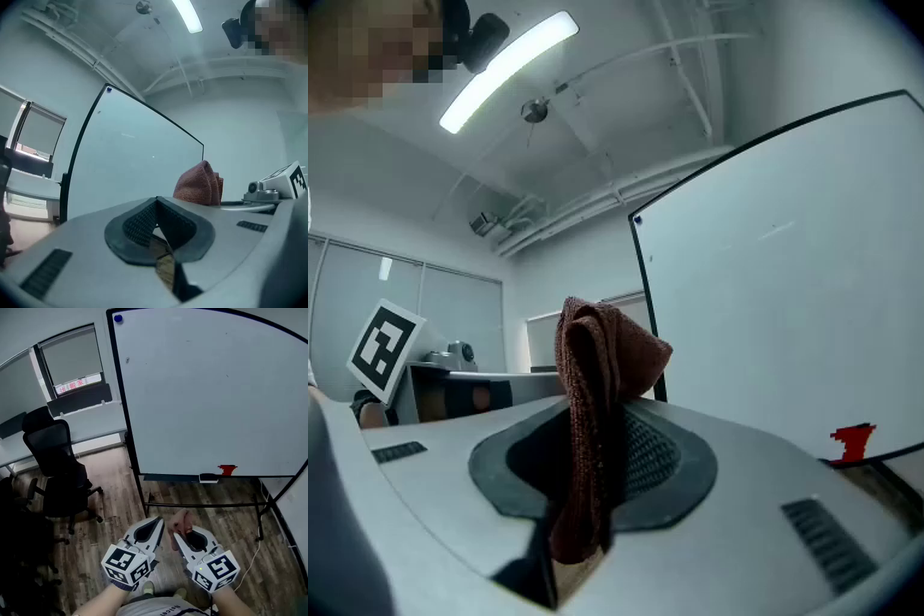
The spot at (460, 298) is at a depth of 6 feet.
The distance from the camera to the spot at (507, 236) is 8 feet.
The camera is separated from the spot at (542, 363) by 9 feet.
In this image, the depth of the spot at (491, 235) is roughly 8 feet.
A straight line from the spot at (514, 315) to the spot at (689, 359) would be 9 feet long.
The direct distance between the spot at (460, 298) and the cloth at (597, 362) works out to 9 feet.
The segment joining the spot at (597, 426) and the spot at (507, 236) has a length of 10 feet.
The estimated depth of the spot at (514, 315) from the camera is 9 feet.
